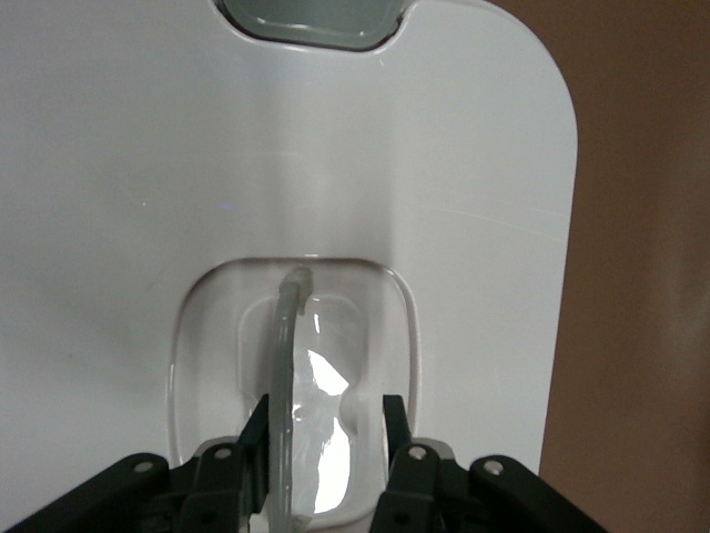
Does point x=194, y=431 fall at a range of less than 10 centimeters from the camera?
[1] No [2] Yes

[1]

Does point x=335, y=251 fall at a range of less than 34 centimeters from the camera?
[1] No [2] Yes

[2]

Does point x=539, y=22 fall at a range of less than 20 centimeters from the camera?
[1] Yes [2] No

[2]

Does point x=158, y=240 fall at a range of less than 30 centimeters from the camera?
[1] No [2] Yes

[2]

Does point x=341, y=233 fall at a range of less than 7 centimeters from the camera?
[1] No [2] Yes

[1]

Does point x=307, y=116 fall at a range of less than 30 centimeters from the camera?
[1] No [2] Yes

[2]

